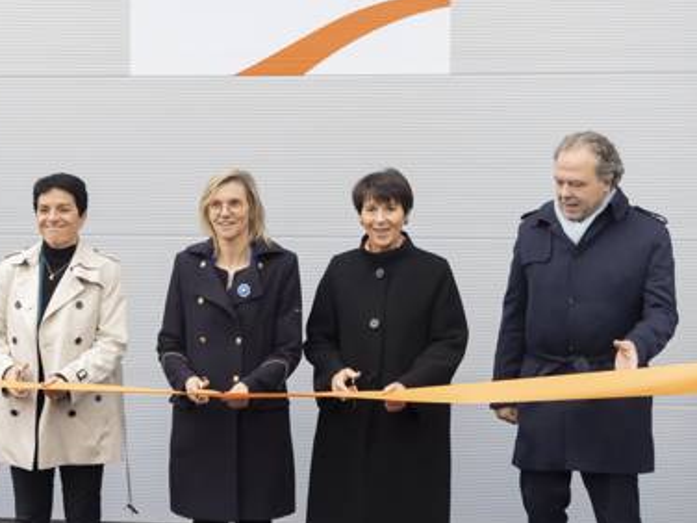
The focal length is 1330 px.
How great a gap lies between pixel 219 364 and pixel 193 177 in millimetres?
2255

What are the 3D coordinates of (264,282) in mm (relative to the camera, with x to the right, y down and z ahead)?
(-301, 76, 4736)

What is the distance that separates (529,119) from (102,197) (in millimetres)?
2188

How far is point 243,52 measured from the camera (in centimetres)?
670

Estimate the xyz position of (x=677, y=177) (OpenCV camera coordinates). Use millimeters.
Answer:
(1589, -407, 6569)

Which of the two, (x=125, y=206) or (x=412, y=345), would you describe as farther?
(x=125, y=206)

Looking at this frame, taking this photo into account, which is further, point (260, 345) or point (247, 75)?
point (247, 75)

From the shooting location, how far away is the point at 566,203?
470cm

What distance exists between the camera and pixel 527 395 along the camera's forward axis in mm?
4524

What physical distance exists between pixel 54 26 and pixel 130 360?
5.79 feet

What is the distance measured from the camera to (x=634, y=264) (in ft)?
15.3

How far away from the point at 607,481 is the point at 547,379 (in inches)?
19.1

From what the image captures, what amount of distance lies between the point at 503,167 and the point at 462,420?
50.3 inches

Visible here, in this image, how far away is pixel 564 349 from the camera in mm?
4742

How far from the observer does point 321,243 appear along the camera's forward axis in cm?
673

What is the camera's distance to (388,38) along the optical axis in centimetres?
662

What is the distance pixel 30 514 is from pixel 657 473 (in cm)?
330

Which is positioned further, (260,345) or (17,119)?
(17,119)

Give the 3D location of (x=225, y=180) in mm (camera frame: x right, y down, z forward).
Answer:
(-435, -285, 4675)

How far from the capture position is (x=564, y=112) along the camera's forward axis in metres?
6.61

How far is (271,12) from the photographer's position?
21.9ft
